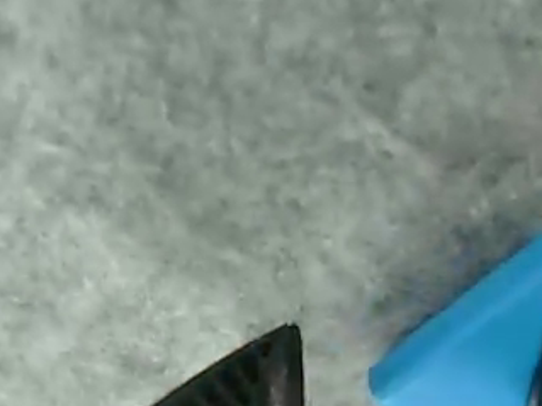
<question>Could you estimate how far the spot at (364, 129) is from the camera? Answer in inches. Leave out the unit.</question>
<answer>4.7</answer>
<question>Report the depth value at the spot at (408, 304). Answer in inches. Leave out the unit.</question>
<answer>5.0</answer>
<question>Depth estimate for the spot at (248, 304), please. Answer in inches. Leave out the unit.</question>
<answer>5.4</answer>
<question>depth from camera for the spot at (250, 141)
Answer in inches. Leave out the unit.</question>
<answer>4.9</answer>
